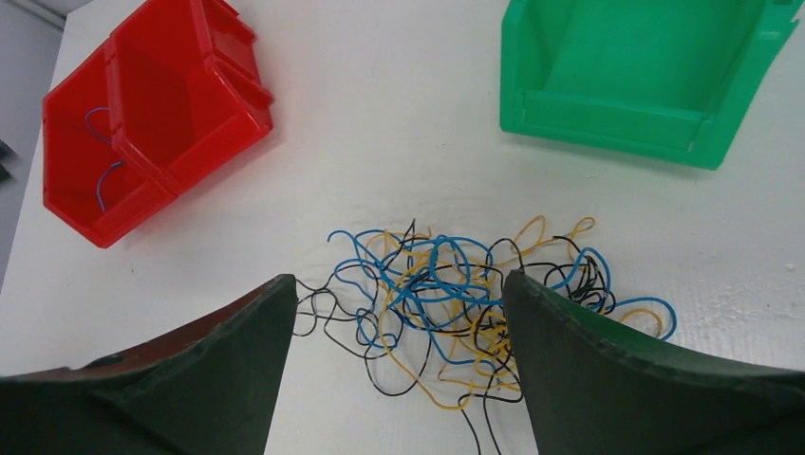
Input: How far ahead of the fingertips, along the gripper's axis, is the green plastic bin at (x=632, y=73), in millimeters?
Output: 163
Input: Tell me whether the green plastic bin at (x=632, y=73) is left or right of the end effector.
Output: right
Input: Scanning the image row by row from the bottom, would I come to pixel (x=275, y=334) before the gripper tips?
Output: yes
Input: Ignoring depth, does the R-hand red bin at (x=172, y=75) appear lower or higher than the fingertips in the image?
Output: higher
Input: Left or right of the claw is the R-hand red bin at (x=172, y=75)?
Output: left
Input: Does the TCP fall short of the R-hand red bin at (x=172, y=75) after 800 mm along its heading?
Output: no
